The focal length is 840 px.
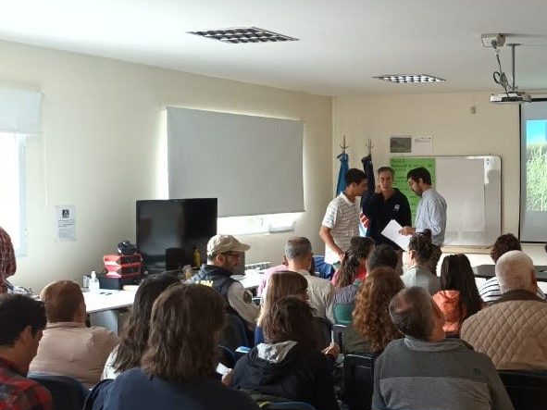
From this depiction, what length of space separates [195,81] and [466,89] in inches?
137

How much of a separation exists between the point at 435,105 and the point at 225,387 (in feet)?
28.9

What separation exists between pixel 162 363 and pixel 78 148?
5.21 m

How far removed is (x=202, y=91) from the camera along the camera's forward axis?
874cm

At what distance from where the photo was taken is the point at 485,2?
5.04 metres

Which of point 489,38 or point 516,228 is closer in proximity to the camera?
point 489,38

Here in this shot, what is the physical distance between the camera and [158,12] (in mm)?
5489

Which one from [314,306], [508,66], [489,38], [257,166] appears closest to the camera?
[314,306]

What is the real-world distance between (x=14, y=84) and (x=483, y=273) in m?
4.60

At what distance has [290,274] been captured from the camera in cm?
396

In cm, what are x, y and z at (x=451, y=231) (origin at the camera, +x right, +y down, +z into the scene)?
(224, 34, 1052)

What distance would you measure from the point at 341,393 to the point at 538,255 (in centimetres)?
670

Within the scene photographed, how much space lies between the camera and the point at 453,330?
4.28 m

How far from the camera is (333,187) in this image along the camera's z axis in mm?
11228

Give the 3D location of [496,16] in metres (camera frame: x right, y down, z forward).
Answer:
(1.47, -1.25, 5.47)

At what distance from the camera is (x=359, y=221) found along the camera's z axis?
903cm

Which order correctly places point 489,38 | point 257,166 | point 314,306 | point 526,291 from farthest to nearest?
point 257,166
point 489,38
point 314,306
point 526,291

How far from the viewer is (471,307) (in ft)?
14.2

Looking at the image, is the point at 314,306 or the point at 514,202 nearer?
the point at 314,306

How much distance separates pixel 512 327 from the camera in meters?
3.69

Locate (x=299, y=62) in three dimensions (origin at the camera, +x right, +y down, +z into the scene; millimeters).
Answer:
(240, -1316, 7782)

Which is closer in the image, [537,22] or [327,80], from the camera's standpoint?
[537,22]

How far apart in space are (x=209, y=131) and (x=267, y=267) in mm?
1613
